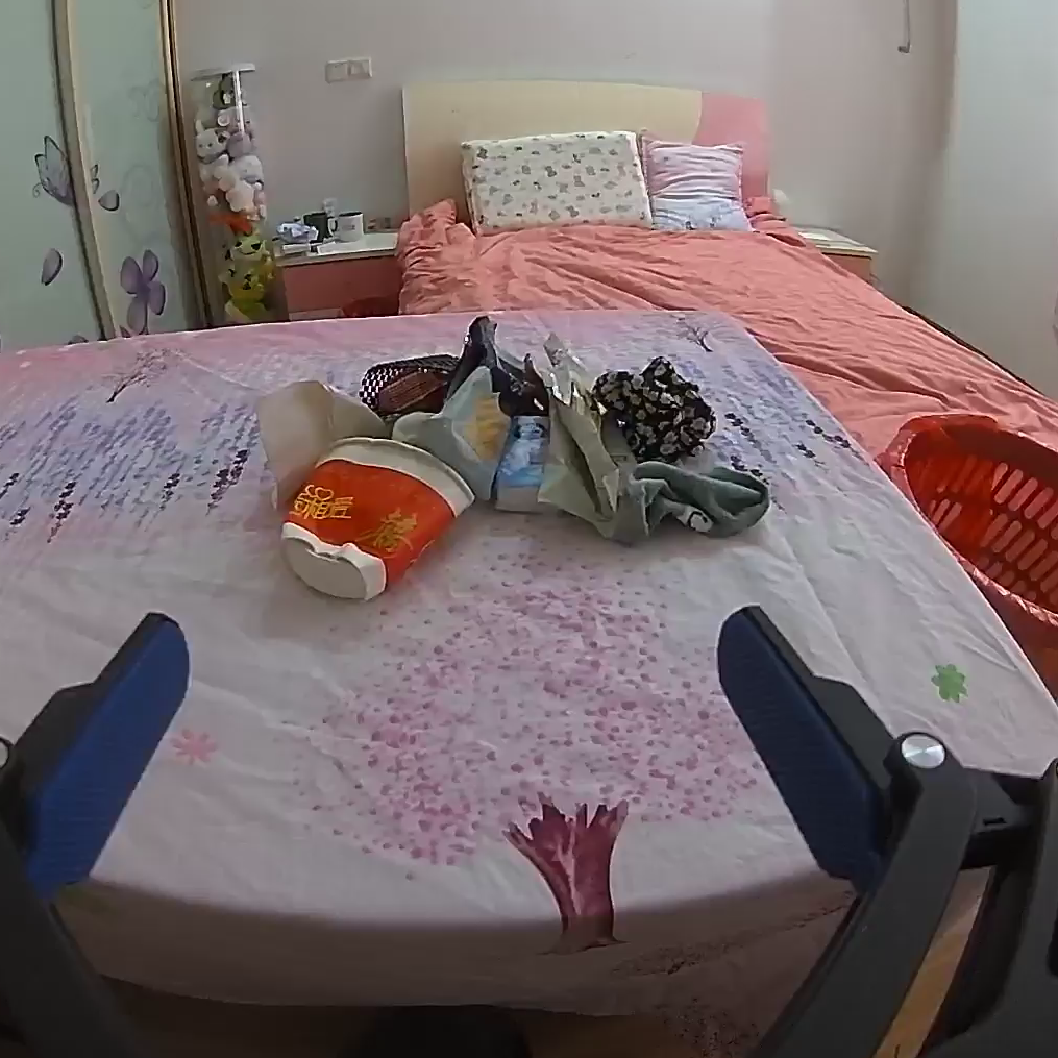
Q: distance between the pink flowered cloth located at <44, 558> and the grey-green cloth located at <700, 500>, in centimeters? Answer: Straight line: 40.5 centimeters.
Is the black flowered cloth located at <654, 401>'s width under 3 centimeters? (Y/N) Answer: N
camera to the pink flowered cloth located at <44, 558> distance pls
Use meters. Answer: 0.343 meters from the camera.
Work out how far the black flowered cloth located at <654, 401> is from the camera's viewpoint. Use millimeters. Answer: Around 397 millimeters.
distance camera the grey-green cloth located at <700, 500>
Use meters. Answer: 0.350 meters.
